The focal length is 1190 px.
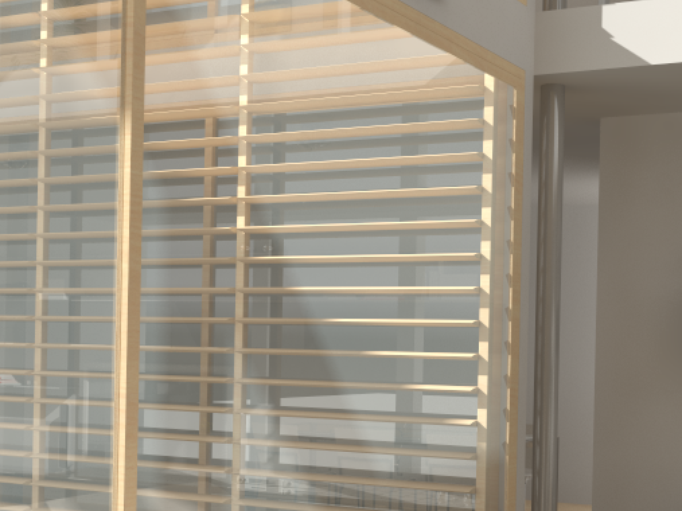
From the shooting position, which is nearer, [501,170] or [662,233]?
[501,170]

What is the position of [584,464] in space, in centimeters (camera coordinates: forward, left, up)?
(1048, -218, -187)

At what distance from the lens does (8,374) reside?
2958 mm

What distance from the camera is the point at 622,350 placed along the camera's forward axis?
6.50m

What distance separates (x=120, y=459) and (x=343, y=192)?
1.38 metres

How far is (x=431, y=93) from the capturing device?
190 inches

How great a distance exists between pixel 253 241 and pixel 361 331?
71 centimetres

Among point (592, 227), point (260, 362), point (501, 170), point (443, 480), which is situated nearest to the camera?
point (260, 362)

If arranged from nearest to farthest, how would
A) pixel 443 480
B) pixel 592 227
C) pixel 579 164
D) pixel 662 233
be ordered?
pixel 443 480
pixel 662 233
pixel 579 164
pixel 592 227

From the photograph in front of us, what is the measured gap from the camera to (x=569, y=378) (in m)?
10.6

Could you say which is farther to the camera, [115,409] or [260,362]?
[260,362]

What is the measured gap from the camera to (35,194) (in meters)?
3.05

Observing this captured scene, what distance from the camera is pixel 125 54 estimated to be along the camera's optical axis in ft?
11.0

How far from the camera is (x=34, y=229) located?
9.99 feet

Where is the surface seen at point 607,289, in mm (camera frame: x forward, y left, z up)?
(6573, -1486, -188)

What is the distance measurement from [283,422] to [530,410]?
7221mm

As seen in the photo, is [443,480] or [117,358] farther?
[443,480]

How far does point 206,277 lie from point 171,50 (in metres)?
0.65

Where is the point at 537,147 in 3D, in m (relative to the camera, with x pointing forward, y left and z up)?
(7.72, -1.27, 0.70)

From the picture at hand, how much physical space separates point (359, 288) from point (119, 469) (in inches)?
52.5

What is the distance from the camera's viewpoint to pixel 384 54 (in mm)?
4498

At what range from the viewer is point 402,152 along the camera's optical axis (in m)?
4.61

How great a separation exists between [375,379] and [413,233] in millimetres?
629
